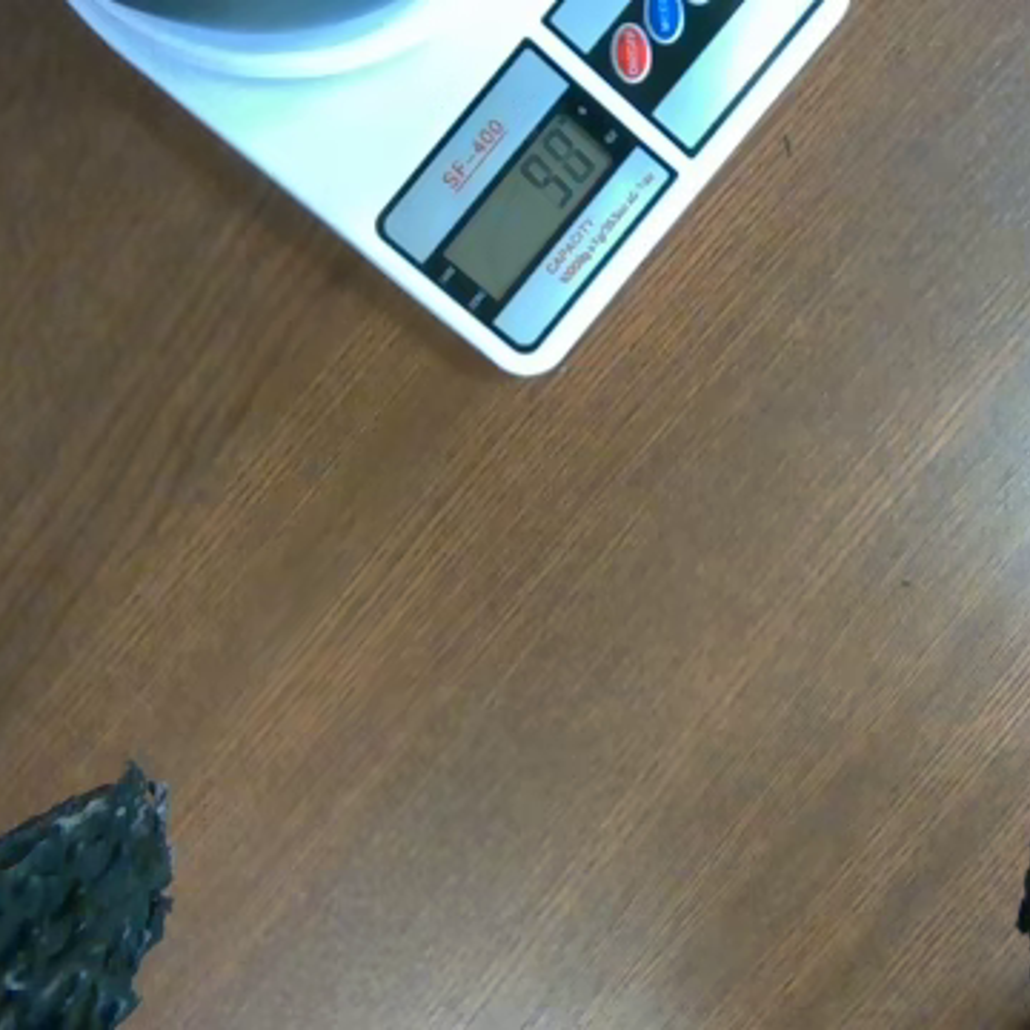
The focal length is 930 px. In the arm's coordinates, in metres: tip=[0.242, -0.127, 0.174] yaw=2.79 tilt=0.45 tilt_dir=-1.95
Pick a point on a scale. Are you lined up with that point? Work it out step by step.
Scale: at (502, 133)
Where the gripper would land: (600, 624)
Error right in the picture ~ -0.029 m
Error up in the picture ~ 0.138 m
Picture right, in the arm's axes = (cos(yaw), sin(yaw)) = (cos(2.79), sin(2.79)) = (-0.939, 0.344)
Picture up, in the arm's axes = (-sin(yaw), cos(yaw)) = (-0.344, -0.939)
Move = error right * picture right + error up * picture up = -0.029 * (-0.939, 0.344) + 0.138 * (-0.344, -0.939) = (-0.020, -0.140) m
Target = tip + move = (0.242, -0.127) + (-0.020, -0.140) = (0.222, -0.267) m
Length of the move = sqrt((-0.020)**2 + (-0.140)**2) = 0.141 m
Lined up (within 0.02 m)? 0.141 >= 0.02, so no
